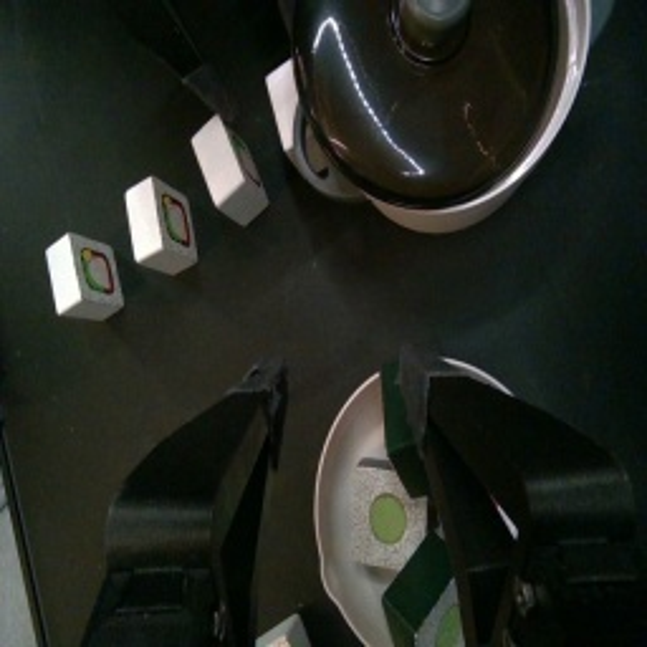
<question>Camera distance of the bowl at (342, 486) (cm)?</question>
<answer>Approximately 20.6 centimeters.</answer>
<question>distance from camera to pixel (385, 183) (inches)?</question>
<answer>Approximately 6.4 inches.</answer>
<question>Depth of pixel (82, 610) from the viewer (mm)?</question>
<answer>Its depth is about 275 millimeters.</answer>
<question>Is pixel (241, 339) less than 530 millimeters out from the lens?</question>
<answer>Yes</answer>
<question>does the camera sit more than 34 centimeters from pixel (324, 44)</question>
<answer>No</answer>
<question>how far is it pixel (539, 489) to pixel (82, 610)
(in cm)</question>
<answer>That's roughly 31.9 centimeters.</answer>
